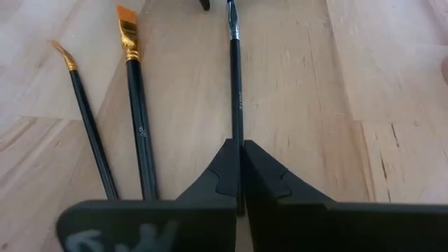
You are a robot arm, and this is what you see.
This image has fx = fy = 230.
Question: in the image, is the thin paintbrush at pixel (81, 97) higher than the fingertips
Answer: Yes.

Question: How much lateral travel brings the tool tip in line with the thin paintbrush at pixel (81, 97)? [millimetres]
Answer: Should be 82 mm left.

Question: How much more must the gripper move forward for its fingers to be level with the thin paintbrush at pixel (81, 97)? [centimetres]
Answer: 1.6 cm from the fingertips.

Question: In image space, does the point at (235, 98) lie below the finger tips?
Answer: No.

